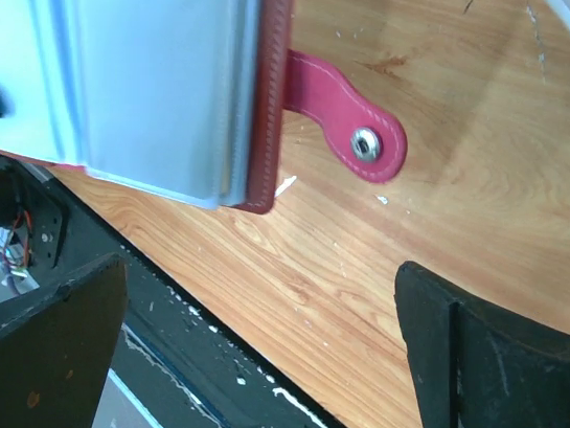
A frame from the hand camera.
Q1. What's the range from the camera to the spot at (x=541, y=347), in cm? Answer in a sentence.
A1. In this image, the depth of the spot at (x=541, y=347) is roughly 7.3 cm.

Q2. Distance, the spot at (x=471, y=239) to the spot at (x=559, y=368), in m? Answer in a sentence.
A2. The distance from the spot at (x=471, y=239) to the spot at (x=559, y=368) is 0.170 m.

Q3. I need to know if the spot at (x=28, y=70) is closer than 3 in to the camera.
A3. Nope

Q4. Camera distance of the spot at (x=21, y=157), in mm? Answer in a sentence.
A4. Looking through the camera, the spot at (x=21, y=157) is about 185 mm away.

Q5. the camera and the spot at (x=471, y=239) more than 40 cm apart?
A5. Nope

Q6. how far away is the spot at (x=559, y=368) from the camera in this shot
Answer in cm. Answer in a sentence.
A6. The distance from the camera to the spot at (x=559, y=368) is 6.1 cm.

